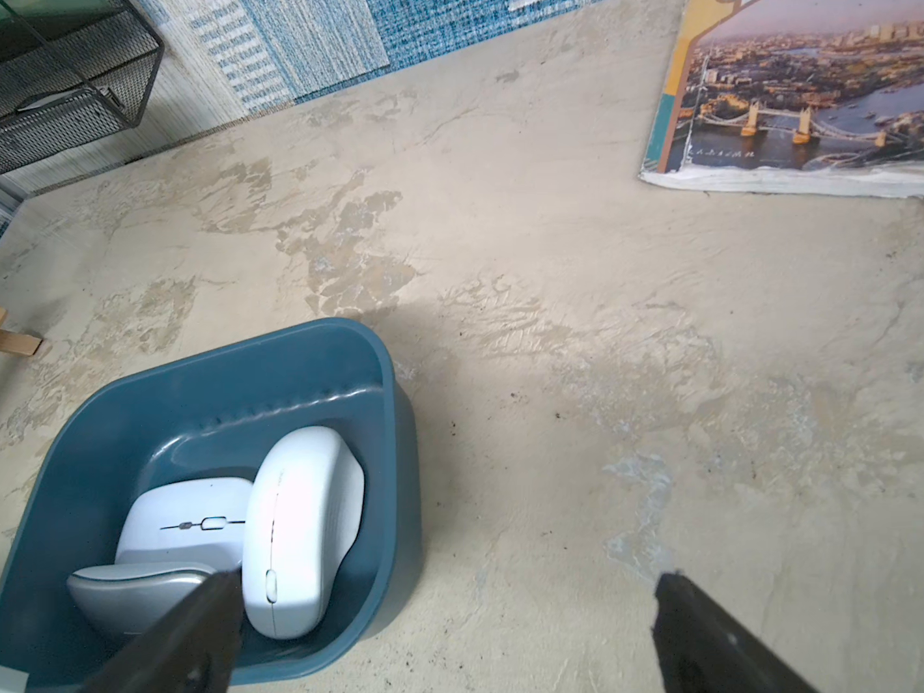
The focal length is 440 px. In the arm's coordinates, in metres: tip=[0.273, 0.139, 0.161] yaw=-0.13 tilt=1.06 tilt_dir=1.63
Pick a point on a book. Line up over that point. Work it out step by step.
Book: at (846, 78)
Where the gripper would land: (544, 633)
Gap right in the picture ≈ 0.228 m
Gap up in the picture ≈ 0.284 m
Picture right, in the arm's axes = (cos(yaw), sin(yaw)) = (cos(-0.13), sin(-0.13)) = (0.992, -0.130)
Picture up, in the arm's axes = (-sin(yaw), cos(yaw)) = (0.130, 0.992)
Move = gap right · picture right + gap up · picture up = 0.228 · (0.992, -0.130) + 0.284 · (0.130, 0.992) = (0.263, 0.252) m
Goal = tip + move = (0.273, 0.139) + (0.263, 0.252) = (0.536, 0.391) m
Distance to move = √(0.263² + 0.252²) = 0.364 m
Lined up to begin with (within 0.02 m)? 0.364 ≥ 0.02, so no
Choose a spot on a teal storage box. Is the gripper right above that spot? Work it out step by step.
Teal storage box: at (195, 417)
Where the gripper would land: (544, 633)
Gap right in the picture ≈ -0.243 m
Gap up in the picture ≈ 0.130 m
Picture right, in the arm's axes = (cos(yaw), sin(yaw)) = (cos(-0.13), sin(-0.13)) = (0.992, -0.130)
Picture up, in the arm's axes = (-sin(yaw), cos(yaw)) = (0.130, 0.992)
Move = gap right · picture right + gap up · picture up = -0.243 · (0.992, -0.130) + 0.130 · (0.130, 0.992) = (-0.224, 0.161) m
Goal = tip + move = (0.273, 0.139) + (-0.224, 0.161) = (0.049, 0.300) m
Distance to move = √((-0.224)² + 0.161²) = 0.276 m
Lined up (within 0.02 m)? 0.276 ≥ 0.02, so no
